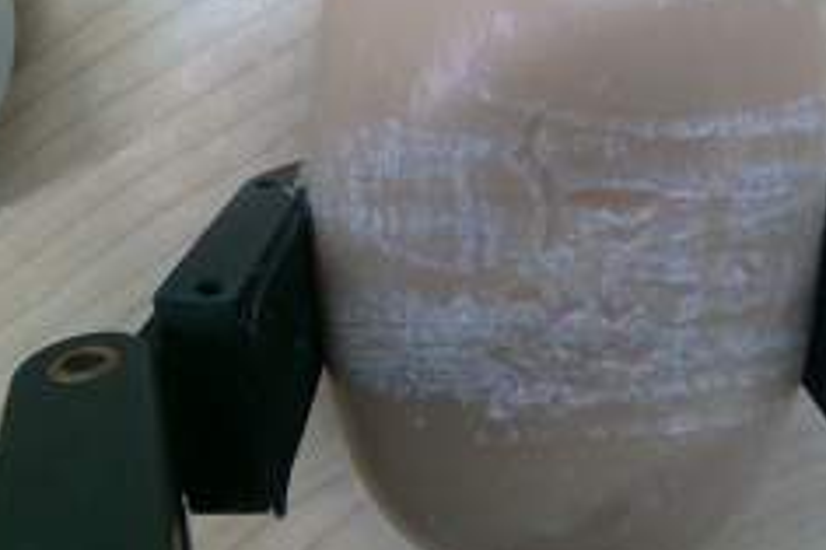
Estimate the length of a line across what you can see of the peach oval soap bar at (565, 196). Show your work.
Physical size ≈ 5.1 cm
Edges: (313, 196), (824, 196)
Size in the image = 824 - 313 = 511 px
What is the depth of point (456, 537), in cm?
8.0
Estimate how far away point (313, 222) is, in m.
0.080
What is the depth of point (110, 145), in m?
0.107
